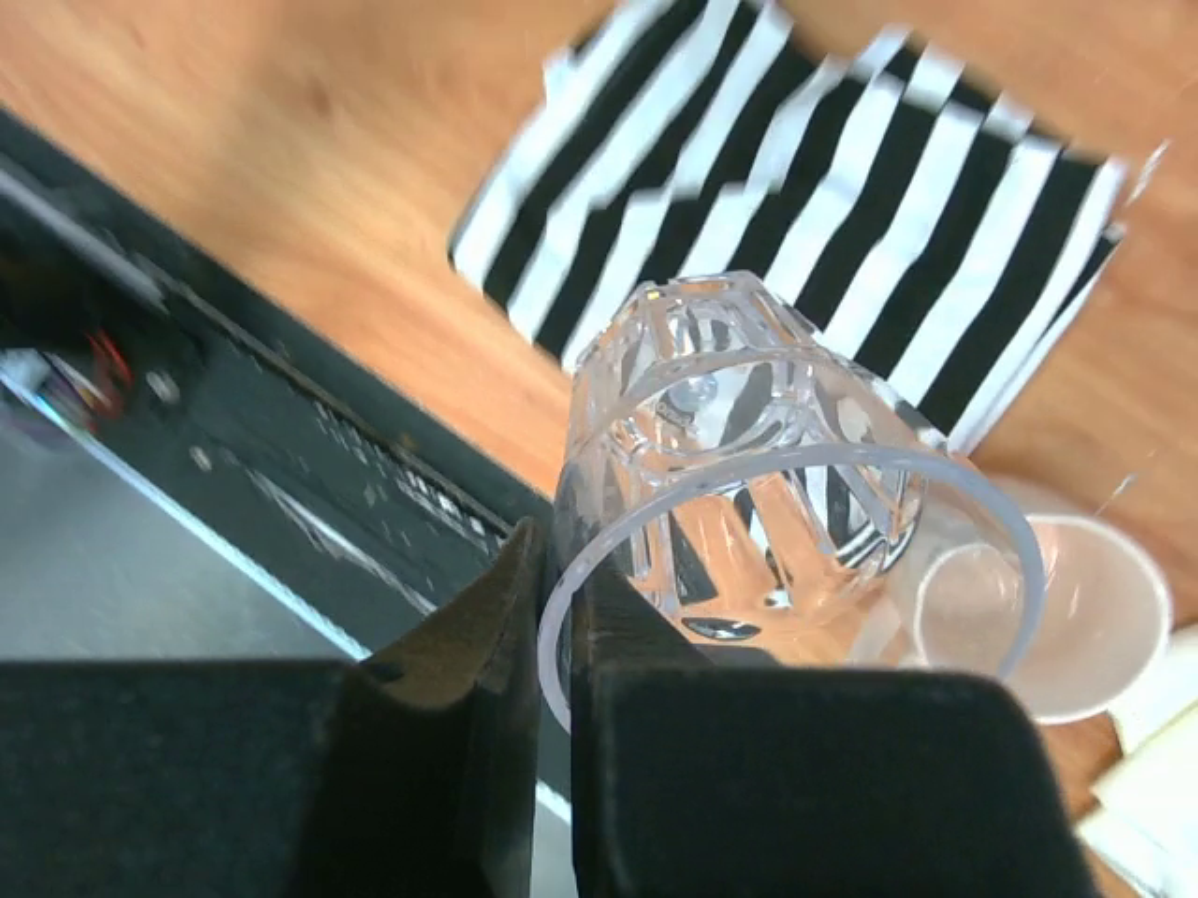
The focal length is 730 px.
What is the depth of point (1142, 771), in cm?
35.7
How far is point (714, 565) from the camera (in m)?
0.164
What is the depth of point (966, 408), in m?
0.347
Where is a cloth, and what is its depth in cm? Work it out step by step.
Position in the image: (891, 195)
Edges: (506, 151), (1096, 274)
Size in pixels = √((1096 - 506)² + (274 - 151)²) = 603 px
Actual size ≈ 28.5 cm
Depth = focal length × actual size / size in pixels = 730 × 28.5 / 603 = 34.5 cm
